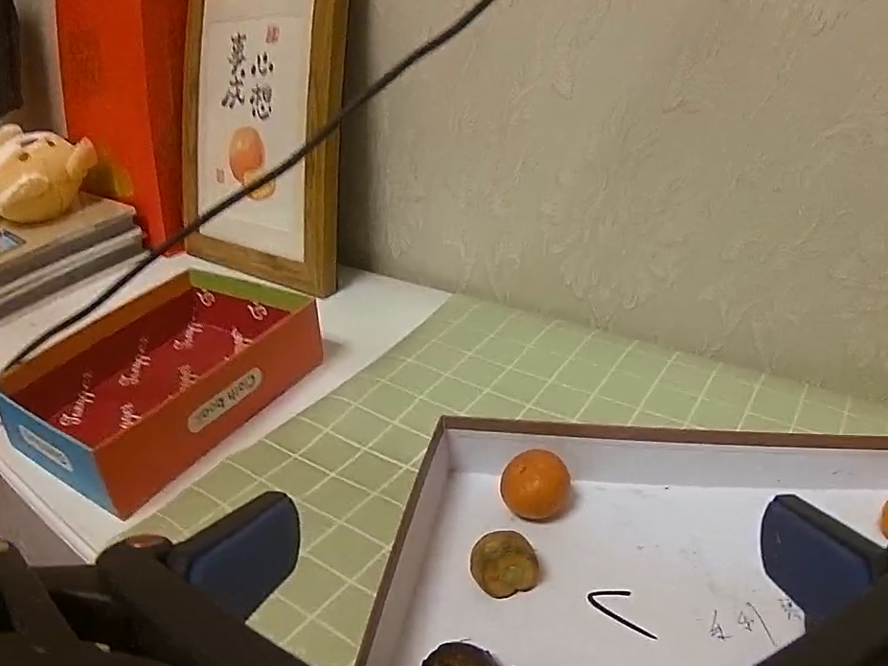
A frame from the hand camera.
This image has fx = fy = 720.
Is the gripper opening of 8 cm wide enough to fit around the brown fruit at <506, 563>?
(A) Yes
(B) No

(A)

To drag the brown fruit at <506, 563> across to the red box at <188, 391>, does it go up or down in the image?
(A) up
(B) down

(A)

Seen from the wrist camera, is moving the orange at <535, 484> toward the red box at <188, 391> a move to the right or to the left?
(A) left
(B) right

(A)

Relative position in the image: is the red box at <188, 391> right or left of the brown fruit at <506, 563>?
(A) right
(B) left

(B)

